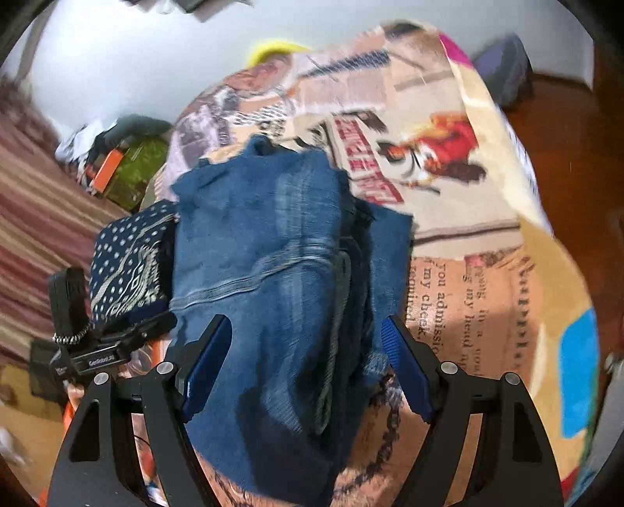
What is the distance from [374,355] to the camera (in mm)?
134

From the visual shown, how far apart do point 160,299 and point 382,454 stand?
13.04 inches

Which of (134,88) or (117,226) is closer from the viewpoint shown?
(117,226)

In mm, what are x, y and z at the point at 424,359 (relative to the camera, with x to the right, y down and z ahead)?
(43, 36, 73)

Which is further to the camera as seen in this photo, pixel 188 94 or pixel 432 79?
pixel 188 94

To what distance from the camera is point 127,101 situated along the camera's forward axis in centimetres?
97.1

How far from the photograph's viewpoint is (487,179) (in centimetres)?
22.5

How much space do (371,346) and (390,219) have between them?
91 millimetres

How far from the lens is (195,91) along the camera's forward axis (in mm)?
1041

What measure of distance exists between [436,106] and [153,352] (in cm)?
71.1

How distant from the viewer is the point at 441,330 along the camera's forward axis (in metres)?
0.133

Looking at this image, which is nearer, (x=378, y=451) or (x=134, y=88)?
(x=378, y=451)

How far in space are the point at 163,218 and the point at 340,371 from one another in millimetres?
414

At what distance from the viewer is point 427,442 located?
0.137 ft

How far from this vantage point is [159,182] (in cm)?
89.6

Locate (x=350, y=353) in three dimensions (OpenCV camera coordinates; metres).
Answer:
(0.026, 0.054, 0.127)

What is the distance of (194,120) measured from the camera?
475mm
